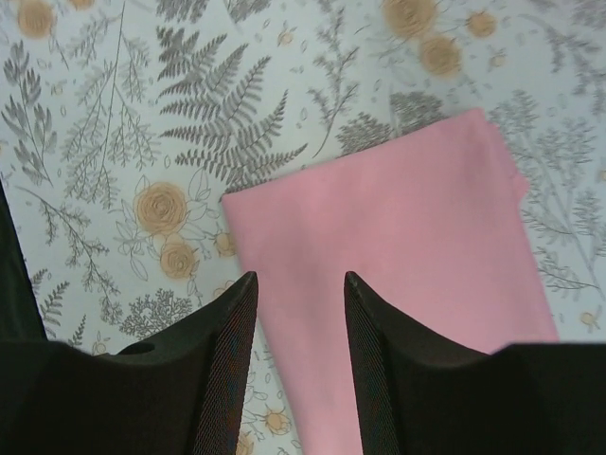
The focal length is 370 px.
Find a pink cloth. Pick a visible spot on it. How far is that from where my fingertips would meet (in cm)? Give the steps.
Where the fingertips would meet: at (299, 279), depth ≈ 14.9 cm
Pink cloth: at (415, 212), depth ≈ 26.8 cm
Forward = object depth - fingertip depth = 26.8 - 14.9 = 11.9 cm
Right of the fingertips ≈ 8.2 cm
Down from the fingertips ≈ -3.3 cm
Straight-line distance = √(forward² + right² + down²) = √(11.9² + 8.2² + (-3.3)²) = 14.8 cm
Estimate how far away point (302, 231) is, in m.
0.276
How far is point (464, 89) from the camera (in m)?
0.275
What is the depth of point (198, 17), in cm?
28.0
